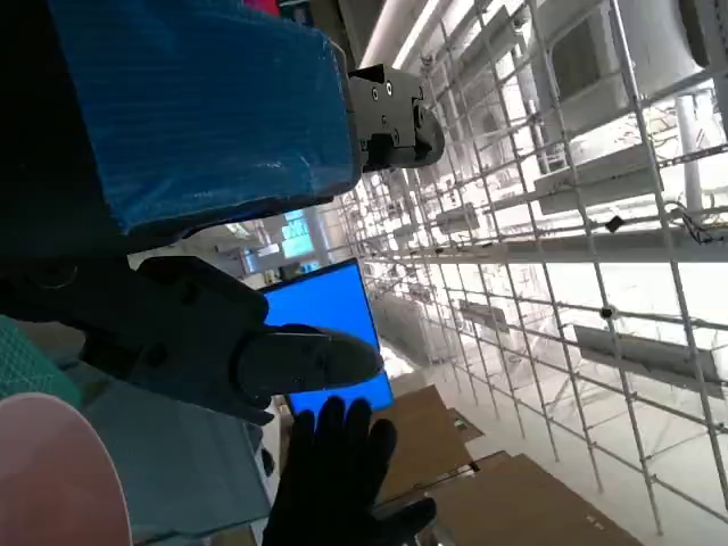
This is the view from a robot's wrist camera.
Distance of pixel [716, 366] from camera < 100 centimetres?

No.

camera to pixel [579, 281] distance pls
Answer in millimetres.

Approx. 3457 millimetres.

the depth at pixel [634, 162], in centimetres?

Approx. 264.3 centimetres.

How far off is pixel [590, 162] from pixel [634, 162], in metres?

Approx. 0.327 metres.

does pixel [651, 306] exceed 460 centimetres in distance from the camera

No.

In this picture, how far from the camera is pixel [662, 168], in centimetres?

Approx. 251.4 centimetres.

